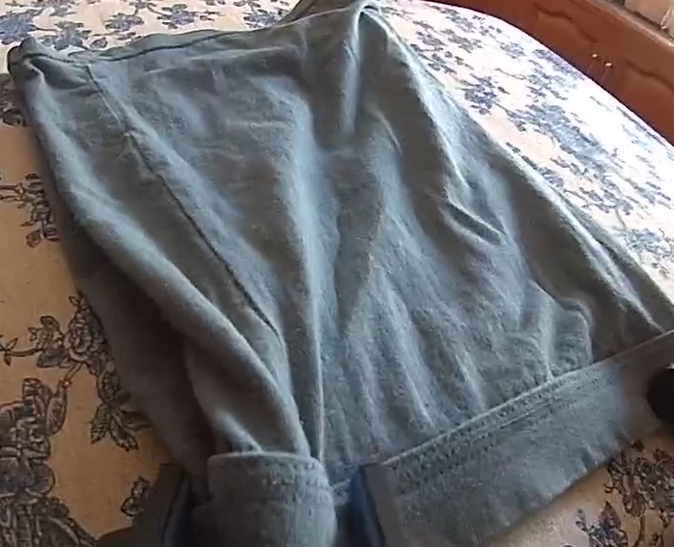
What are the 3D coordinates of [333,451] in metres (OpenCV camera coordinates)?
(0.000, 0.042, 0.136)

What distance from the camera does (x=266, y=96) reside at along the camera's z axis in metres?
0.245

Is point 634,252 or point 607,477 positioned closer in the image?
point 607,477

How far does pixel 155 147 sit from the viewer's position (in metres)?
0.201

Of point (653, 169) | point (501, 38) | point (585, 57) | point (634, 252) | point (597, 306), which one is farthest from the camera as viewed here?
point (585, 57)

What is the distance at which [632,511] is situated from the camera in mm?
149

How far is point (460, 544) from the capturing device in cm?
12.9

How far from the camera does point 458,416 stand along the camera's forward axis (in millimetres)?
152

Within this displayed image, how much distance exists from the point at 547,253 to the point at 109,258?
0.502 ft

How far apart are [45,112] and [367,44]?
0.161m

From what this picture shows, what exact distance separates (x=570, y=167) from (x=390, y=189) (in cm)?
15.6

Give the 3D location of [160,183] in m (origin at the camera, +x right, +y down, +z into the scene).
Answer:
(-0.056, -0.030, 0.185)

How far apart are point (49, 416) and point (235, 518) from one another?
6.0 cm

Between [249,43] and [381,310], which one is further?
[249,43]

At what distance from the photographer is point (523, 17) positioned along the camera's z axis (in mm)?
1670

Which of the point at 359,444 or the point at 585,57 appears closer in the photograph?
the point at 359,444

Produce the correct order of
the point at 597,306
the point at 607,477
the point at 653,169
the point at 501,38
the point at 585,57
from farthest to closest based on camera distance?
the point at 585,57 → the point at 501,38 → the point at 653,169 → the point at 597,306 → the point at 607,477

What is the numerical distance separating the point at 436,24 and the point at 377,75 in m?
0.250

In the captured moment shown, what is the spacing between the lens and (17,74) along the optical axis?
0.226 meters

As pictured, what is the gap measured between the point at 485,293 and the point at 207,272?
0.089 meters

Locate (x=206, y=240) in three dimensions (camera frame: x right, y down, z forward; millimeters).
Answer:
(-38, -10, 169)

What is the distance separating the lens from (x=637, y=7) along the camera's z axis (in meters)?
1.553

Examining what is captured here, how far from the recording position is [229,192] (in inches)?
7.56
